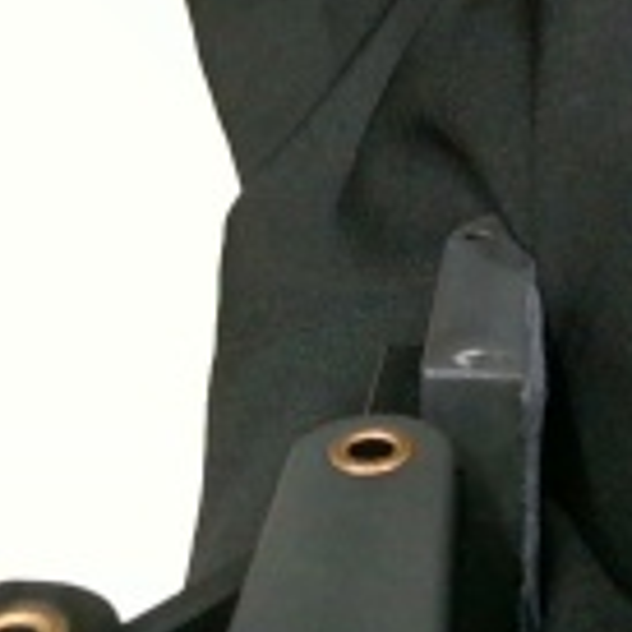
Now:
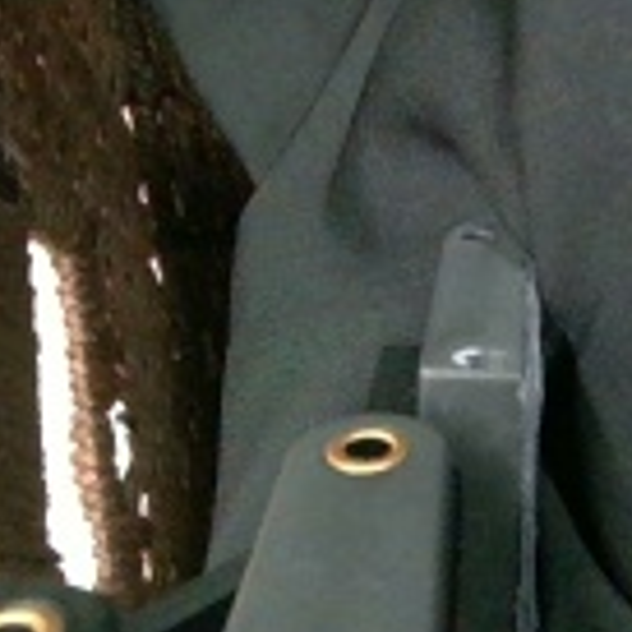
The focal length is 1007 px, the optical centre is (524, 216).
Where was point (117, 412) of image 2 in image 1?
hidden
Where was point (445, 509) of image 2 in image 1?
on the gripper
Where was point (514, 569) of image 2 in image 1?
on the gripper
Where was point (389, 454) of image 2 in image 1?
on the gripper
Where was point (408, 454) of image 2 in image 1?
on the gripper
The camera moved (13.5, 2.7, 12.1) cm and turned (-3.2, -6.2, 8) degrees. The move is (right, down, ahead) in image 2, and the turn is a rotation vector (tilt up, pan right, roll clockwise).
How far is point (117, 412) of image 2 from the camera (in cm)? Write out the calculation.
Match in image 1: hidden, so can't triangulate
Depth ≈ 22.2 cm
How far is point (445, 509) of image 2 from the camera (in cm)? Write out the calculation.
Match in image 1: it moves with the camera, so can't triangulate
Depth ≈ 6.5 cm
